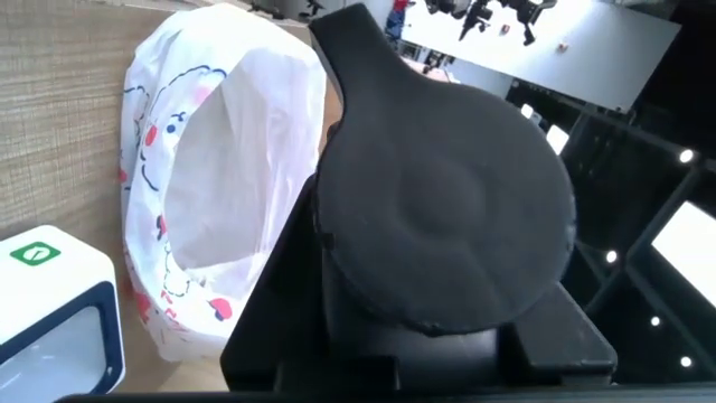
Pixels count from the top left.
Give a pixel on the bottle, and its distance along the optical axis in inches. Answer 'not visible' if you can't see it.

not visible

So how far away from us is the surface at (278,188) in this picture?

17.7 inches

The surface at (132,317) — depth?

14.9 inches

What distance separates the bag at (219,168) from the surface at (106,190)? Answer 'not visible' if you can't see it.

6.3 inches

